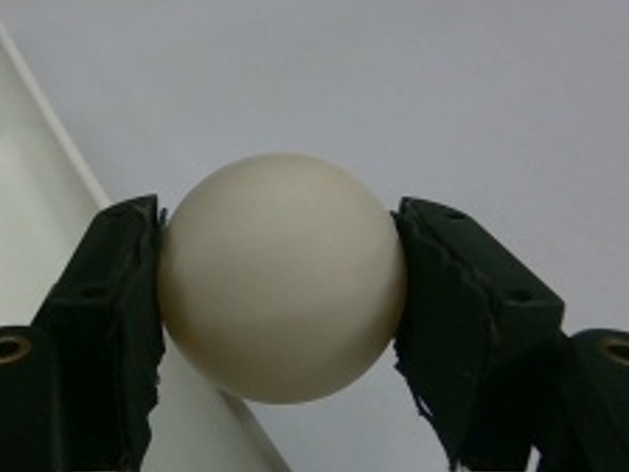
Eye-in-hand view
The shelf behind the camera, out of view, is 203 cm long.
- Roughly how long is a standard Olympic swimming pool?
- 50 metres
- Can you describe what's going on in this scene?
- A gripper with two dark, worn-looking jaws is holding a smooth off-white ball between them. Behind it is a plain pale grey surface, with a whitish area and a diagonal edge on the left.
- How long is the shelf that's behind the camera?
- 203 cm
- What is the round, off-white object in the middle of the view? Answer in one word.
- Ball
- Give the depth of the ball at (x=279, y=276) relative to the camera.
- 3.0in
